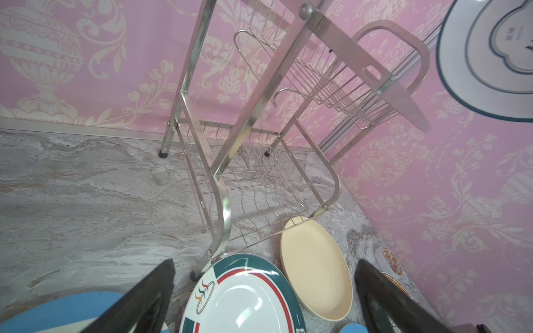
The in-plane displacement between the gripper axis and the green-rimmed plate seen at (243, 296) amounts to 3 cm to the left and 23 cm down.
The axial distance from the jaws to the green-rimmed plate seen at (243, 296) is 12 cm.
